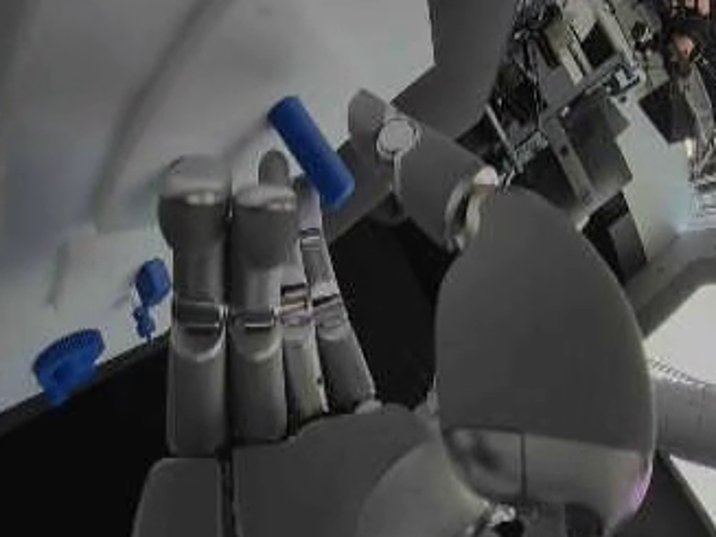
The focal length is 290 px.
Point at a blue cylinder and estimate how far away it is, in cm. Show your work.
Pixel: (296, 128)
Endpoints: (279, 101), (345, 199)
Size in pixels = √((345 − 279)² + (199 − 101)²) = 118 px
True size ≈ 4.6 cm
Depth = focal length × true size ÷ size in pixels = 290 × 4.6 ÷ 118 = 11.3 cm
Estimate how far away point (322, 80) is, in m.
0.14
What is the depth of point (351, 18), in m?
0.11
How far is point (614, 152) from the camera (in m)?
0.96
